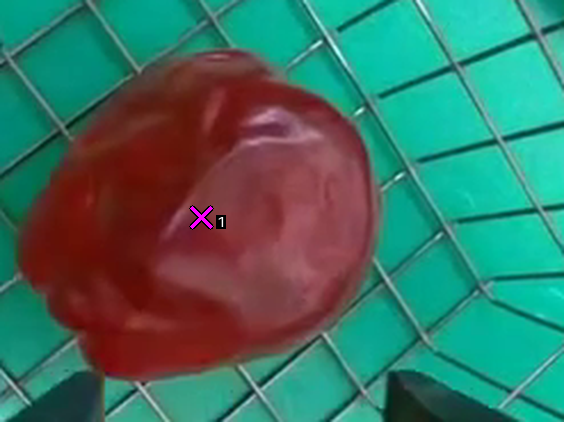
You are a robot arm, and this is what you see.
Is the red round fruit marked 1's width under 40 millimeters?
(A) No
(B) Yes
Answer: A
